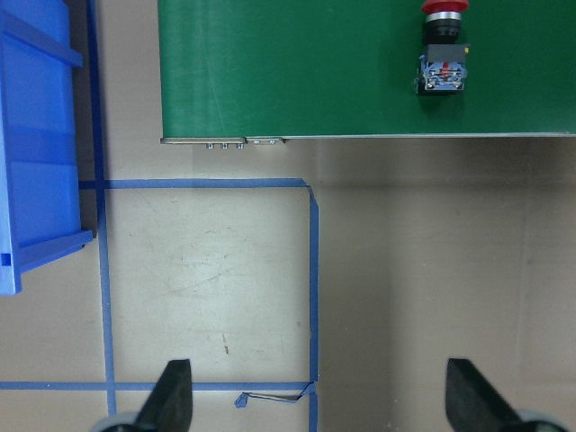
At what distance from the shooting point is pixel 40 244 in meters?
0.38

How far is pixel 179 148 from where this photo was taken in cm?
46.3

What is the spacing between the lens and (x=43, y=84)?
0.40 metres

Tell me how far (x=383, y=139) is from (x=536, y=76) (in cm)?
15.3

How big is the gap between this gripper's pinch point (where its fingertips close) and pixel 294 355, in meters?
0.34

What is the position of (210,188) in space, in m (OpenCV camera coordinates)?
(-0.090, -0.033, 0.468)

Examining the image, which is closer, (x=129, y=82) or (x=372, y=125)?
(x=372, y=125)

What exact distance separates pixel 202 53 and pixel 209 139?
0.08 meters

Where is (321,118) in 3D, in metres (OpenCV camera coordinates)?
(0.029, -0.093, 0.389)

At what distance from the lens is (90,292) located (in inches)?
18.97

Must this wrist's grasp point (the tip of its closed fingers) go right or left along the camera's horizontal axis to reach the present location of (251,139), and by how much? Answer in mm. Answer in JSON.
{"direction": "left", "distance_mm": 49}

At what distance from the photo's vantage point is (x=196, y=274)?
0.48m

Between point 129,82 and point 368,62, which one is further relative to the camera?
point 129,82

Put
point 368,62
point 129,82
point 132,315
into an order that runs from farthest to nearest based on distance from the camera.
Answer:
point 132,315
point 129,82
point 368,62

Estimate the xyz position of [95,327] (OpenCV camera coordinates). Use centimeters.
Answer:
(-22.7, 12.8, 48.7)

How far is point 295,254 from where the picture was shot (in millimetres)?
476

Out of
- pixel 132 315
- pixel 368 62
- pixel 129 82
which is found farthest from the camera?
pixel 132 315

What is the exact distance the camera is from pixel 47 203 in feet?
1.32

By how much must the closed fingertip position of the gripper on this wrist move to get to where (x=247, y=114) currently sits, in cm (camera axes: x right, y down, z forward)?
(-5.3, -15.4, 22.9)

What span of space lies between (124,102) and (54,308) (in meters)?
0.25

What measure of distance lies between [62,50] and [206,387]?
0.40 metres

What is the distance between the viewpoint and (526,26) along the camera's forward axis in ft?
1.25

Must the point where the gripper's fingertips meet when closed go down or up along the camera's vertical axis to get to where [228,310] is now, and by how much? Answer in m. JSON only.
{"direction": "down", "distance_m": 0.049}

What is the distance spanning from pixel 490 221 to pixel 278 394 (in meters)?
0.32

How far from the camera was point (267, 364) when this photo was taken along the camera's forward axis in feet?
1.61

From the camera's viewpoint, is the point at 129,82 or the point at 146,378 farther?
the point at 146,378

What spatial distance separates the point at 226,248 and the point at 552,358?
40.2 centimetres
